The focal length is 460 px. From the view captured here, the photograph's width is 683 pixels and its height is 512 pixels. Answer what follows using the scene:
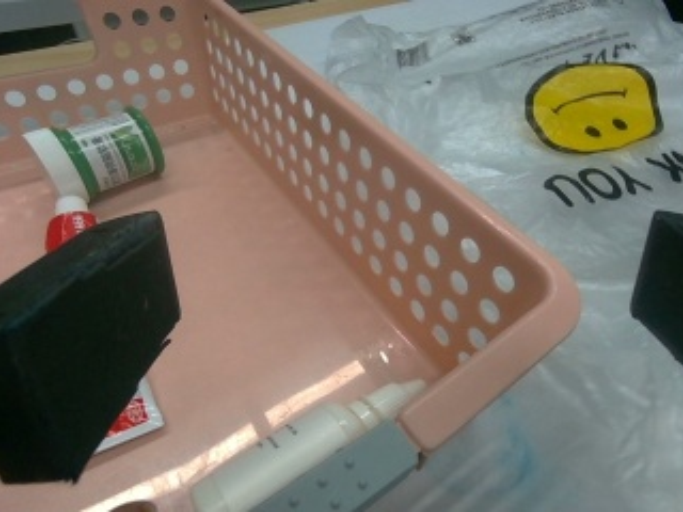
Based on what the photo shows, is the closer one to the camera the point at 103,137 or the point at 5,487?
the point at 5,487

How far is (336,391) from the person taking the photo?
0.188 m

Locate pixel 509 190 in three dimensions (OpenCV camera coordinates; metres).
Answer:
(0.104, -0.040, 0.278)

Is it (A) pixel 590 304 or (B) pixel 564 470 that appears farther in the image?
(A) pixel 590 304

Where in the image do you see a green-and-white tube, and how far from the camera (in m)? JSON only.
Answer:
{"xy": [99, 154], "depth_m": 0.244}

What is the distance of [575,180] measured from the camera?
0.938 feet

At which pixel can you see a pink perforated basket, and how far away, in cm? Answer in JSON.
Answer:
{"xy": [485, 280], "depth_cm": 14.7}

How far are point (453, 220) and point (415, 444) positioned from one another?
8.0cm

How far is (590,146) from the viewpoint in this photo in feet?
1.019

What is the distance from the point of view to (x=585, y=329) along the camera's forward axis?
20.8 cm

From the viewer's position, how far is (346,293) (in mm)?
222

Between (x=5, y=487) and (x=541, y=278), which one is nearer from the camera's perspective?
(x=541, y=278)

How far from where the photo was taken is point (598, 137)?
31.7 cm

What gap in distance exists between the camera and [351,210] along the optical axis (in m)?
0.208

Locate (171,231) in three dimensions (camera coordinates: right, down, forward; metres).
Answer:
(-0.088, -0.013, 0.250)

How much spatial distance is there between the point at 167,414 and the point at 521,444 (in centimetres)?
13.6

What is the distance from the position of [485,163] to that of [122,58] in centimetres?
22.9

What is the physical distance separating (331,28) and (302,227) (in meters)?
0.284

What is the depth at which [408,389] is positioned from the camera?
0.164 meters
